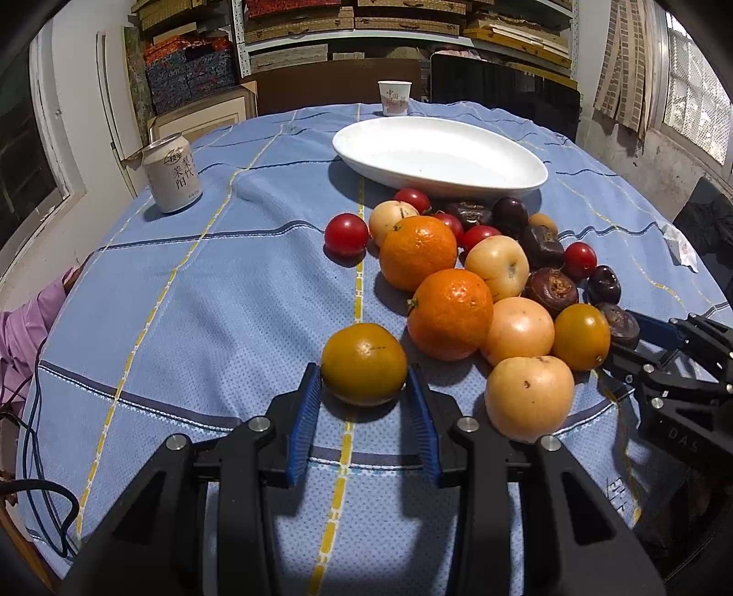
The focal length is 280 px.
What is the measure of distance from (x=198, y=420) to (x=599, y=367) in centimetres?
23.4

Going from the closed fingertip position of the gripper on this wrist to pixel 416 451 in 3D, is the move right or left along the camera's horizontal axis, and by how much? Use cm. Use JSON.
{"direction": "right", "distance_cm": 2.4}

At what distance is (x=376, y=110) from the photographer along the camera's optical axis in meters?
0.563

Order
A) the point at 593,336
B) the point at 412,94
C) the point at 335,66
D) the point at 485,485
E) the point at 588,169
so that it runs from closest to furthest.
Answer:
the point at 485,485
the point at 593,336
the point at 588,169
the point at 335,66
the point at 412,94

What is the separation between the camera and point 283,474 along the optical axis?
0.061 metres

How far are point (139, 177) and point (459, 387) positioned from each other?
173.3 cm

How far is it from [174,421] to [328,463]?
87mm

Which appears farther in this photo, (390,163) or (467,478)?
(390,163)

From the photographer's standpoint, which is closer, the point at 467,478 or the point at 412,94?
the point at 467,478

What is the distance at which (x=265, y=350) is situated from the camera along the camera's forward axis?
0.482 feet

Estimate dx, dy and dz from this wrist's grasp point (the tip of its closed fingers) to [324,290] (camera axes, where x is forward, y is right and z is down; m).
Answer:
(0.046, -0.024, -0.042)

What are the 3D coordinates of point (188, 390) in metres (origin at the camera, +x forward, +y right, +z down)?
(0.130, -0.097, 0.049)

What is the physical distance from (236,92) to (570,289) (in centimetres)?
153.0

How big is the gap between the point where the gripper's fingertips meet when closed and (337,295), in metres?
0.061

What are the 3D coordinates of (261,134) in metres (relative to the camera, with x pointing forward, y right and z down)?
(0.467, -0.202, -0.337)

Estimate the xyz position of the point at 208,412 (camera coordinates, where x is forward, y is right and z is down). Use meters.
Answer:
(0.121, -0.079, 0.057)

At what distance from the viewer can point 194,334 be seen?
0.156 metres

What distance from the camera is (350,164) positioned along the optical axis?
25.3 centimetres

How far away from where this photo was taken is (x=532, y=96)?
1056mm

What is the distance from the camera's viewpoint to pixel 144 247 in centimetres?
22.8

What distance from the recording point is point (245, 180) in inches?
11.42

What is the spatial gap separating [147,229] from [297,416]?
1.022 feet

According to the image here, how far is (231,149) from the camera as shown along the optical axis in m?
0.410

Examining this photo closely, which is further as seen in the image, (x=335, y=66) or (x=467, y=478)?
(x=335, y=66)

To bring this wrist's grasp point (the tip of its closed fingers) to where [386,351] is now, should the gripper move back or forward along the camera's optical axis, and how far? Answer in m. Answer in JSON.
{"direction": "back", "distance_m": 0.019}

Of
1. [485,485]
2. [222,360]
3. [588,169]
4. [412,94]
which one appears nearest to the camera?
[485,485]

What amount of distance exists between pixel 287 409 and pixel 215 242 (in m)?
0.194
